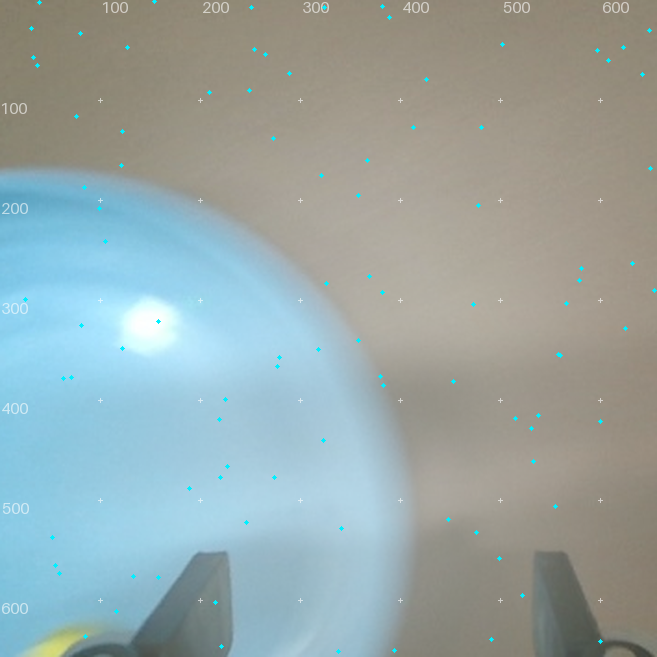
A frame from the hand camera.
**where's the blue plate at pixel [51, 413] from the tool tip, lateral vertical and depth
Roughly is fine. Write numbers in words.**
left by ten centimetres, then up by three centimetres, then forward by five centimetres

